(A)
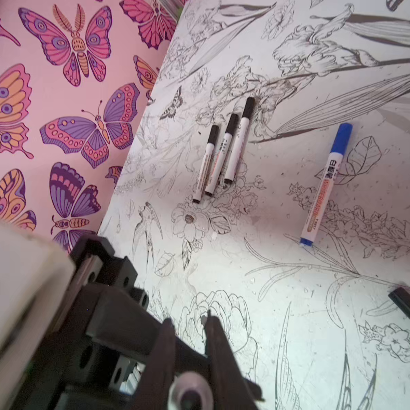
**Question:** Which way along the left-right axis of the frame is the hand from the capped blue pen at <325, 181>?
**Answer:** left

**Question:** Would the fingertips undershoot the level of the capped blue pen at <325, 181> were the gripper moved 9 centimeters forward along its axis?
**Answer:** yes

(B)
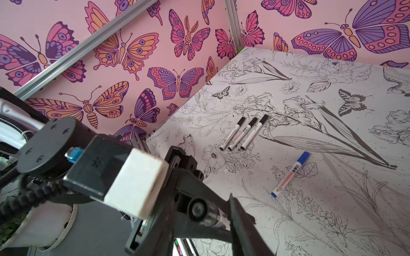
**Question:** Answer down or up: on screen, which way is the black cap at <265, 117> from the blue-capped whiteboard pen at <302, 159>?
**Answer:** up

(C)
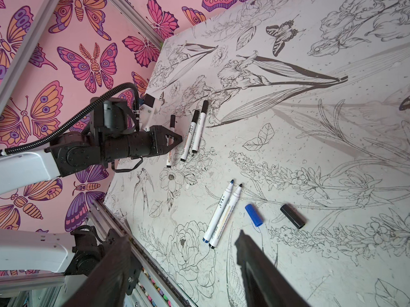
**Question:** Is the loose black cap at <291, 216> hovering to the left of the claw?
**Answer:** no

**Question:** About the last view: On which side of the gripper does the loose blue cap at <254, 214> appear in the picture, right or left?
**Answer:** right

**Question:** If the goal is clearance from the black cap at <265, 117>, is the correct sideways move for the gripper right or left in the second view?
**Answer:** left

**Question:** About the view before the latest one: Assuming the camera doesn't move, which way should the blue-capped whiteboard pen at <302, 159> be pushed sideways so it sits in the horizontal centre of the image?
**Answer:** left

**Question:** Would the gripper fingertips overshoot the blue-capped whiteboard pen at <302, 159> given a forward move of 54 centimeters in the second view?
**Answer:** yes

